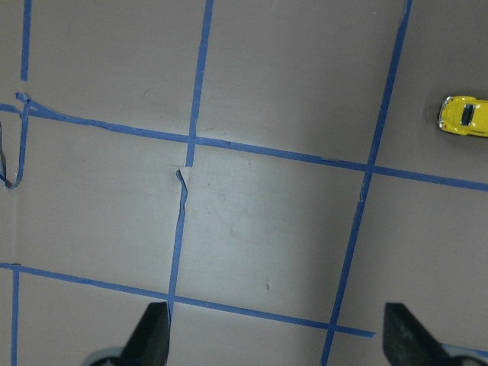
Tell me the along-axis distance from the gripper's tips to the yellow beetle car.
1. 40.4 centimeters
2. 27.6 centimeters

2

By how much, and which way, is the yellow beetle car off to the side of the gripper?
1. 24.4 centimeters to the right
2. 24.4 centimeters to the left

1

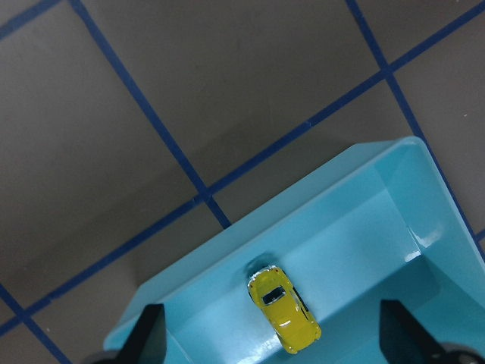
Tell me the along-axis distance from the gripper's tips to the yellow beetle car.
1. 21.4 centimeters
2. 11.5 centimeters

1

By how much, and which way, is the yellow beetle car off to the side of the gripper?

2.0 centimeters to the right

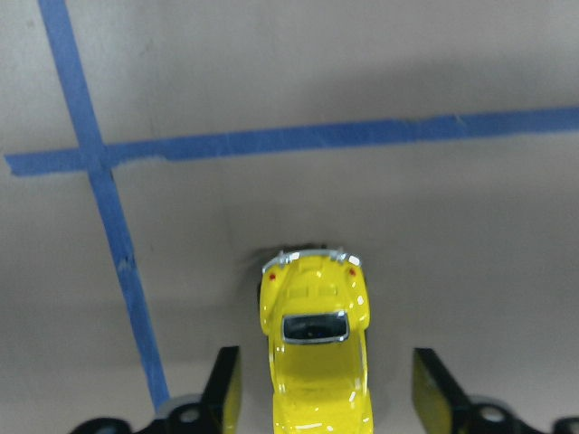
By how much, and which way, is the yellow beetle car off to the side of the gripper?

0.4 centimeters to the left

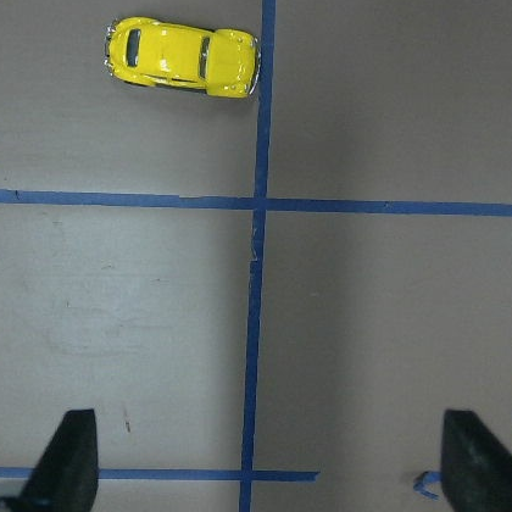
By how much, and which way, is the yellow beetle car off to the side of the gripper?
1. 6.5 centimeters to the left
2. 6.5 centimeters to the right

1

